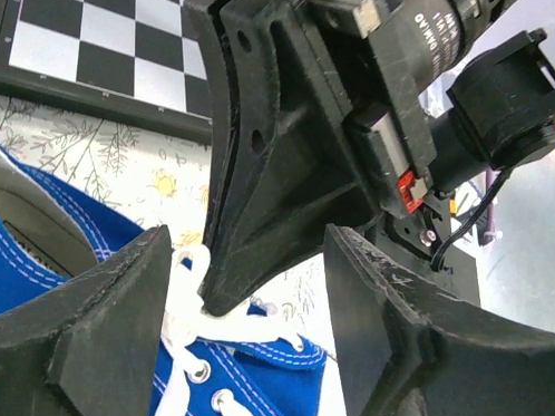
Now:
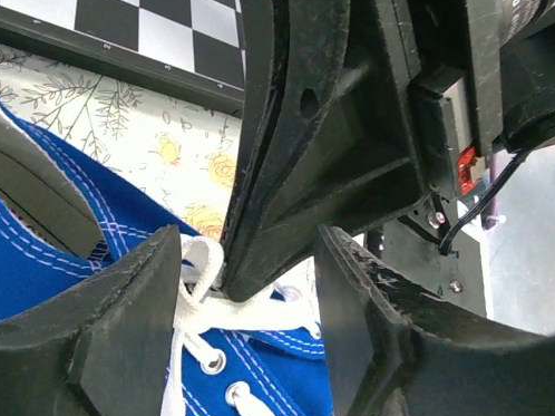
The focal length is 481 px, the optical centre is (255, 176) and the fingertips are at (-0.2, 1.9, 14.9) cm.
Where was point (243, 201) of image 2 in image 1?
[214, 226]
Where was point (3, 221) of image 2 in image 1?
[11, 252]
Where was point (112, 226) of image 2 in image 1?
[105, 253]
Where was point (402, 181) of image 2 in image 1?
[355, 203]
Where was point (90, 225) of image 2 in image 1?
[88, 253]
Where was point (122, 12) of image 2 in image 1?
[118, 63]
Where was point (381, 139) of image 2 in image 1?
[332, 167]
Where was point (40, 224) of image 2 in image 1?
[46, 254]
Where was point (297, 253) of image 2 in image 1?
[268, 271]
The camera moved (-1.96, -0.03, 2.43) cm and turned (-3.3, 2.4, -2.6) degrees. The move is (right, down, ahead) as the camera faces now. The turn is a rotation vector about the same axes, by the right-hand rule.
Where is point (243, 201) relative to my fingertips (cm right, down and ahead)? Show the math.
Match in image 1: (214, 226)
Lens distortion: small
Corrected for the turn = (214, 226) rotated by (3.3, -2.4, 2.6) degrees = (192, 196)
Shift in x = 192 - 243 = -51 px
Pixels from centre = 192 - 255 = -63 px
Depth = (focal length × move right - pixels from centre × move ahead) / shift = (481 × (-1.96) - (-63) × 2.43) / (-51) = (-942.76 - (-153.09)) / (-51) = -789.67 / (-51) = 15.5 cm
Right of the camera = (x - centre x) × depth / focal length = (243 - 255) × 15.5 / 481 = -0.4 cm
Down from the camera = (y - centre y) × depth / focal length = (201 - 176) × 15.5 / 481 = 0.8 cm
Offset = (right, down, depth) - fingertips = (-0.4, 0.8, 15.5) - (-0.2, 1.9, 14.9) = (-0.2, -1.1, 0.6) cm
Between the fingers? maybe
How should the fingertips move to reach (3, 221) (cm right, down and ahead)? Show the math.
Match in image 1: (11, 252)
Lens distortion: small
Corrected for the turn = (11, 252) rotated by (3.3, -2.4, 2.6) degrees = (-16, 213)
Shift in x = -16 - 3 = -19 px
Pixels from centre = -16 - 255 = -271 px
Depth = (focal length × move right - pixels from centre × move ahead) / shift = (481 × (-1.96) - (-271) × 2.43) / (-19) = (-942.76 - (-658.53)) / (-19) = -284.23 / (-19) = 15.0 cm
Right of the camera = (x - centre x) × depth / focal length = (3 - 255) × 15.0 / 481 = -7.9 cm
Down from the camera = (y - centre y) × depth / focal length = (221 - 176) × 15.0 / 481 = 1.4 cm
Offset = (right, down, depth) - fingertips = (-7.9, 1.4, 15.0) - (-0.2, 1.9, 14.9) = (-7.7, -0.5, 0.1) cm
Between the fingers? no
